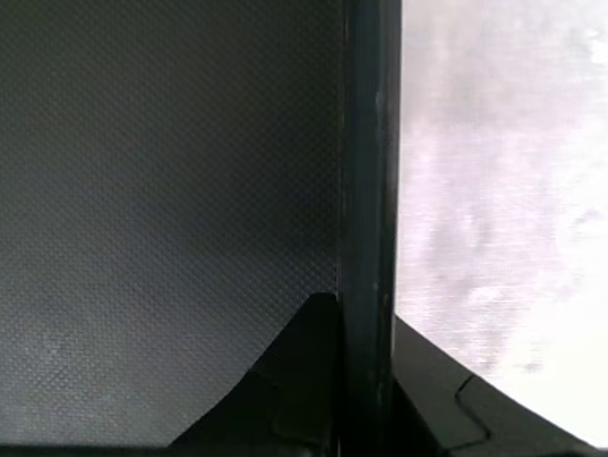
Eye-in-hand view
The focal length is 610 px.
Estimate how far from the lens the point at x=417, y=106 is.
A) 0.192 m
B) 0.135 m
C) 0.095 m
A
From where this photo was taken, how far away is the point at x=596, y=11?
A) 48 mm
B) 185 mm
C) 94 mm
B
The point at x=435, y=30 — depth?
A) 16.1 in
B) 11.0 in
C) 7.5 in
C
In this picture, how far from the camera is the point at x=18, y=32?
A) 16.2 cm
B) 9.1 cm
A
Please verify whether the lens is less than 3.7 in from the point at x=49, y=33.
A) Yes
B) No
B
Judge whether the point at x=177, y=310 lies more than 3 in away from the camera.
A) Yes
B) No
A
